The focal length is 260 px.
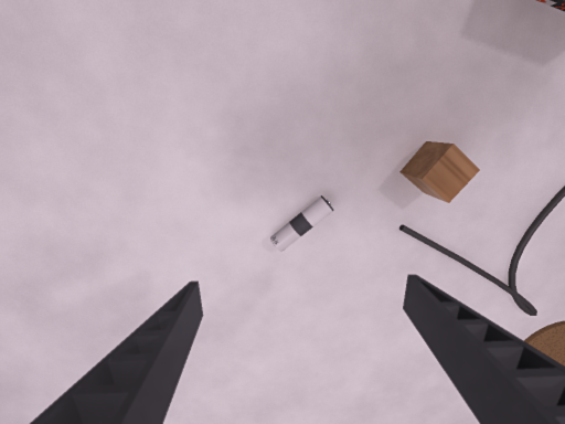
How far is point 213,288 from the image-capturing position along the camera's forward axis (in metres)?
0.209

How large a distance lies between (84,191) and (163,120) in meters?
0.075

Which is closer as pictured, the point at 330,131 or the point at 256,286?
the point at 330,131

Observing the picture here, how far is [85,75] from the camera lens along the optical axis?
0.155 m

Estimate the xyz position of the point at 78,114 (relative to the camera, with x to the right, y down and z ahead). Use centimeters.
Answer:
(-12.8, -6.2, 16.1)

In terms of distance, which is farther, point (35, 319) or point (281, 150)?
point (35, 319)

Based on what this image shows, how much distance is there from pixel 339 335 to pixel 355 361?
39mm

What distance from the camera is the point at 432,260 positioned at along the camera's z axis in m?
0.219

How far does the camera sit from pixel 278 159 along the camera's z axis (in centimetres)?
18.1

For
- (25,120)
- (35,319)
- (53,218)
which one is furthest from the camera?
(35,319)

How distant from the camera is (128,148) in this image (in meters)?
0.170

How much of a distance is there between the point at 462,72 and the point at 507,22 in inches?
1.47

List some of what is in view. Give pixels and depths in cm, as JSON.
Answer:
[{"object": "block", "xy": [439, 170], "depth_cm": 16.4}, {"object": "battery", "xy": [301, 223], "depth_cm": 18.3}]

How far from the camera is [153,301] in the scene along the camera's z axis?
20.8 cm

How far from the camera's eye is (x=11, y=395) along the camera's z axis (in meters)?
0.226

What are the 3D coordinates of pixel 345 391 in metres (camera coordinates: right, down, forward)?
(0.065, 0.183, 0.261)

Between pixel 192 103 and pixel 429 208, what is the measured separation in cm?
19.1

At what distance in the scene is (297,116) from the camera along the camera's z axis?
17.3 cm
